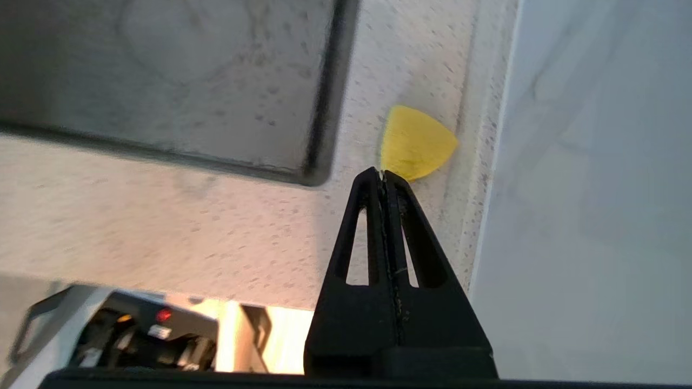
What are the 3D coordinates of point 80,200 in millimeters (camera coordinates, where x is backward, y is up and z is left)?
(-270, -3, 205)

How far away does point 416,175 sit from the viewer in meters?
0.287

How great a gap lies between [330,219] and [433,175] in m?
0.099

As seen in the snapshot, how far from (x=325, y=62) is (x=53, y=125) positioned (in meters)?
0.370

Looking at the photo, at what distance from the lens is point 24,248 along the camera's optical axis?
0.266m

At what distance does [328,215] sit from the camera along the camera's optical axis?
0.295 meters

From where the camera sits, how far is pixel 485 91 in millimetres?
284

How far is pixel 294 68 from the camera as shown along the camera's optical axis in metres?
0.492

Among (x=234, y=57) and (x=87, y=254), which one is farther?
(x=234, y=57)

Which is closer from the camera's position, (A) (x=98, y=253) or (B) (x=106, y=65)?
(A) (x=98, y=253)

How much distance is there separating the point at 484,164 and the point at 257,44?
0.368 metres

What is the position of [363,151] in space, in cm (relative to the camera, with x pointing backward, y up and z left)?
(-29.9, 3.9, -1.6)

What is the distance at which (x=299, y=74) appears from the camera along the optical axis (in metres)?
0.494

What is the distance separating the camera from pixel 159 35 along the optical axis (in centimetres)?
47.1

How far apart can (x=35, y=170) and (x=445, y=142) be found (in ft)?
1.062

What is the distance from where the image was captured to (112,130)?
0.468 m

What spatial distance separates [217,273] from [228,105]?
0.926 ft

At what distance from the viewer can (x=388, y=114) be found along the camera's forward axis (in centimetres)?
30.1

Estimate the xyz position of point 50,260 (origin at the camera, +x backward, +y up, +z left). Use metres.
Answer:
(-0.268, -0.050, 0.227)

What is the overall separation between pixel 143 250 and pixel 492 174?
11.05 inches
